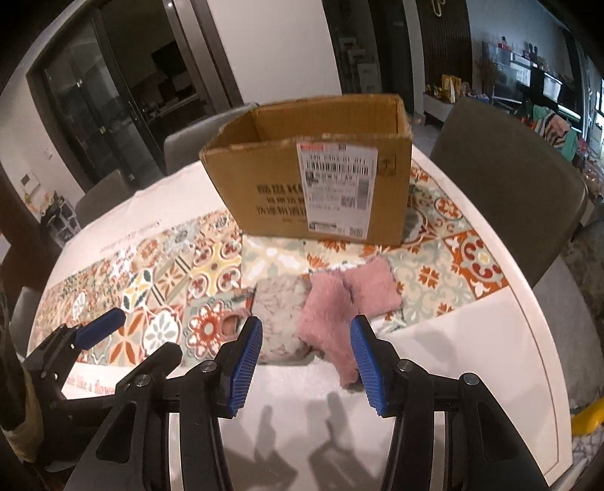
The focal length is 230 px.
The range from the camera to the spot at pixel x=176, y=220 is 43cm.
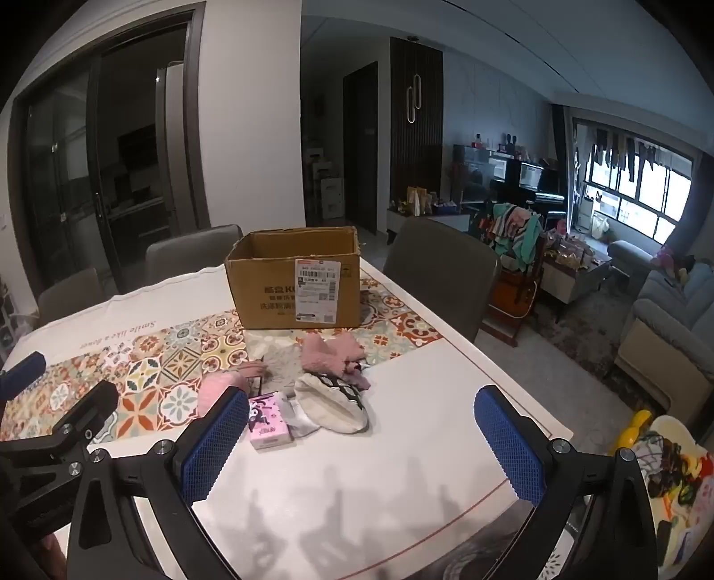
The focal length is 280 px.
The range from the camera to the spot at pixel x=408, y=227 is 73cm.
